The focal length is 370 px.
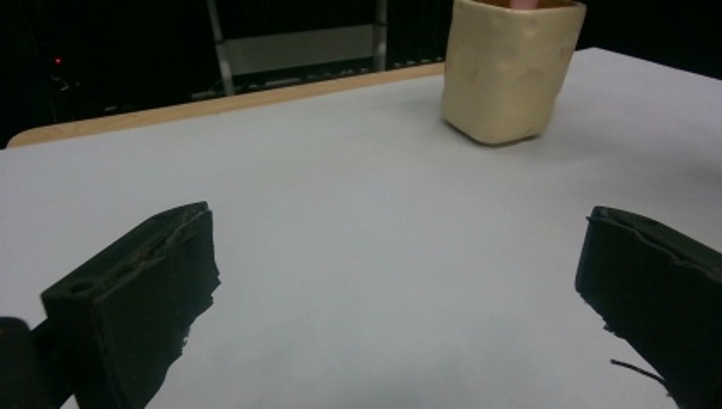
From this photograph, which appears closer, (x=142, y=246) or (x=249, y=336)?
(x=142, y=246)

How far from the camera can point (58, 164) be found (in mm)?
302

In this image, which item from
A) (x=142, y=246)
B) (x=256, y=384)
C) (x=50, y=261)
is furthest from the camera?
(x=50, y=261)

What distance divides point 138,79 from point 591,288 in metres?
1.82

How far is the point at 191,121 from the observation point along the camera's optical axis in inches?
14.58

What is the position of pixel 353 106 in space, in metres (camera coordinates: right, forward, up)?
(-0.008, 0.402, 0.107)

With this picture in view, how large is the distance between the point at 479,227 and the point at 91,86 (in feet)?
5.87

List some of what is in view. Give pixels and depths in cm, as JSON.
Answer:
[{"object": "cup", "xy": [511, 69], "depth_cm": 28.3}]

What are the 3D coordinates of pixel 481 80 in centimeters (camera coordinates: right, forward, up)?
(9.8, 30.1, 10.1)

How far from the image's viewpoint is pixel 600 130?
36.2cm

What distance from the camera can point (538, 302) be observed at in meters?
0.20

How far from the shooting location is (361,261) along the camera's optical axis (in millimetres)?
218

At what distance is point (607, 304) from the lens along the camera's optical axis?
0.276ft

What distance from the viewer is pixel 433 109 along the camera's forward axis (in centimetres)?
39.7

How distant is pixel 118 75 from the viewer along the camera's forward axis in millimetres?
1500

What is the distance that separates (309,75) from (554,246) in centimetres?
170.7

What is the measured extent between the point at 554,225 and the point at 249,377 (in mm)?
205

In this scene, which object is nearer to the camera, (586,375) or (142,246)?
(142,246)
